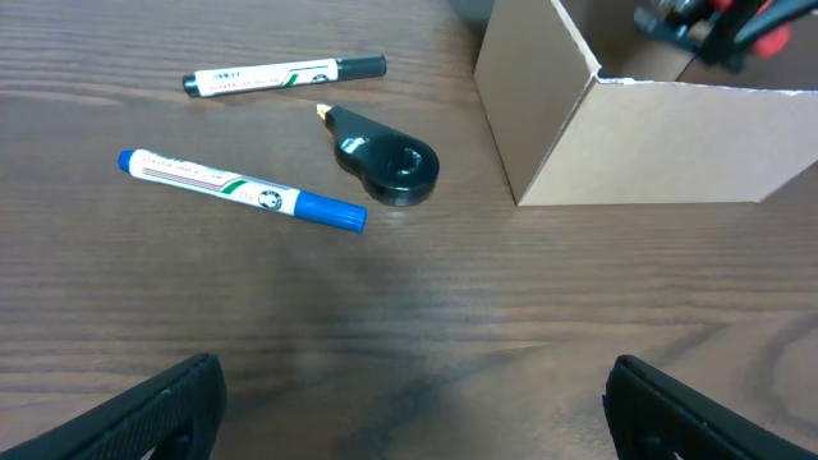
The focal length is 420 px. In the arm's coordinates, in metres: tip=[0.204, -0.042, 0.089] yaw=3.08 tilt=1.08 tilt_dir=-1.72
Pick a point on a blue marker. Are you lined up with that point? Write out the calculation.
Blue marker: at (274, 197)
Spot straight below the gripper: (372, 446)
Offset right in the picture ≈ -0.062 m
Offset up in the picture ≈ 0.118 m
Picture right, in the arm's axes = (cos(yaw), sin(yaw)) = (cos(3.08), sin(3.08)) = (-0.998, 0.062)
Picture up, in the arm's axes = (-sin(yaw), cos(yaw)) = (-0.062, -0.998)
Move = offset right × picture right + offset up × picture up = -0.062 × (-0.998, 0.062) + 0.118 × (-0.062, -0.998) = (0.055, -0.122) m
Target = tip + move = (0.204, -0.042) + (0.055, -0.122) = (0.259, -0.164) m
Distance to move = √(0.055² + (-0.122)²) = 0.134 m
Lined up (within 0.02 m)? 0.134 ≥ 0.02, so no
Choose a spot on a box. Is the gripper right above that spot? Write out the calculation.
Box: at (640, 138)
Spot straight below the gripper: (372, 446)
Offset right in the picture ≈ 0.130 m
Offset up in the picture ≈ 0.141 m
Picture right, in the arm's axes = (cos(yaw), sin(yaw)) = (cos(3.08), sin(3.08)) = (-0.998, 0.062)
Picture up, in the arm's axes = (-sin(yaw), cos(yaw)) = (-0.062, -0.998)
Move = offset right × picture right + offset up × picture up = 0.130 × (-0.998, 0.062) + 0.141 × (-0.062, -0.998) = (-0.138, -0.133) m
Target = tip + move = (0.204, -0.042) + (-0.138, -0.133) = (0.066, -0.175) m
Distance to move = √((-0.138)² + (-0.133)²) = 0.192 m
Lined up (within 0.02 m)? 0.192 ≥ 0.02, so no
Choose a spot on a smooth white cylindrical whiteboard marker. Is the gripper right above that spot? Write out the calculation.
Smooth white cylindrical whiteboard marker: at (208, 83)
Spot straight below the gripper: (372, 446)
Offset right in the picture ≈ -0.120 m
Offset up in the picture ≈ 0.206 m
Picture right, in the arm's axes = (cos(yaw), sin(yaw)) = (cos(3.08), sin(3.08)) = (-0.998, 0.062)
Picture up, in the arm's axes = (-sin(yaw), cos(yaw)) = (-0.062, -0.998)
Move = offset right × picture right + offset up × picture up = -0.120 × (-0.998, 0.062) + 0.206 × (-0.062, -0.998) = (0.107, -0.213) m
Target = tip + move = (0.204, -0.042) + (0.107, -0.213) = (0.311, -0.255) m
Distance to move = √(0.107² + (-0.213)²) = 0.238 m
Lined up (within 0.02 m)? 0.238 ≥ 0.02, so no
